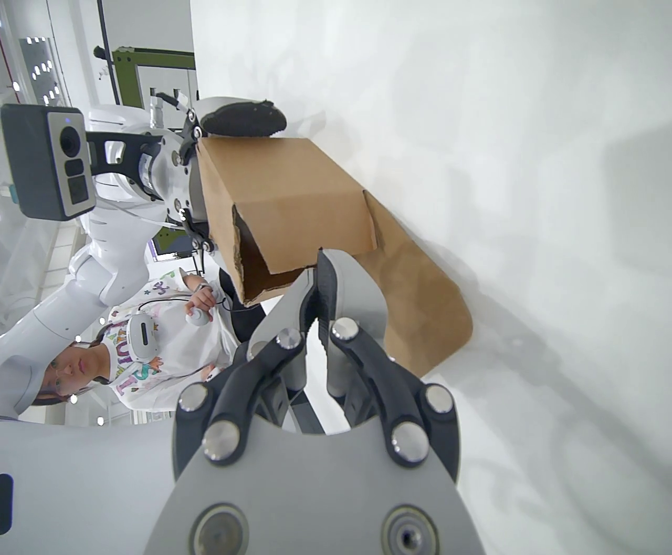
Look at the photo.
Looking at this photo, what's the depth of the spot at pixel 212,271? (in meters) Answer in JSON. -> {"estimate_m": 0.976}
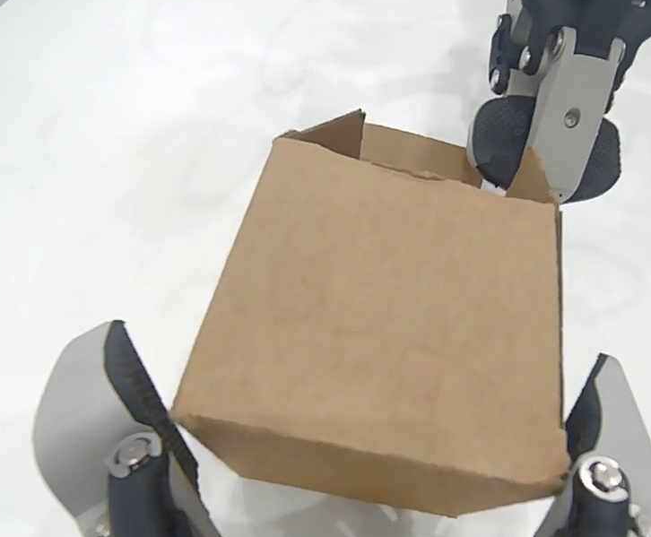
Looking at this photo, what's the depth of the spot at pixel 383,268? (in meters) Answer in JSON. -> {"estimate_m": 0.098}
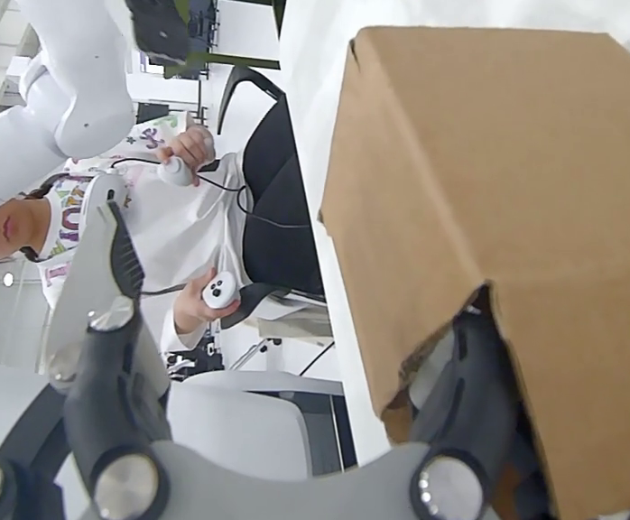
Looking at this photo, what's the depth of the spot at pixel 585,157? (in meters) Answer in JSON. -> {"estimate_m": 0.093}
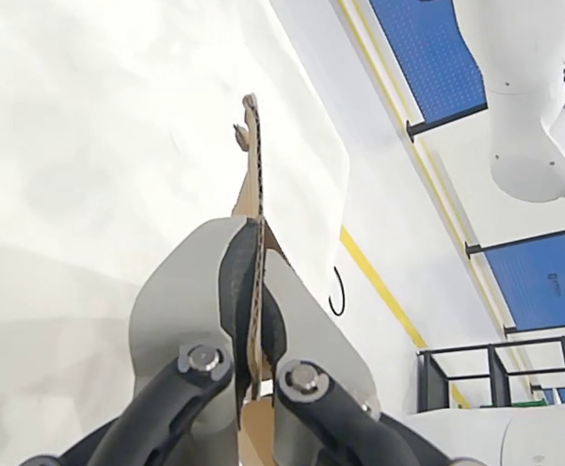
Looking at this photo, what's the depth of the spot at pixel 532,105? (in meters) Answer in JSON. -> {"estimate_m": 0.520}
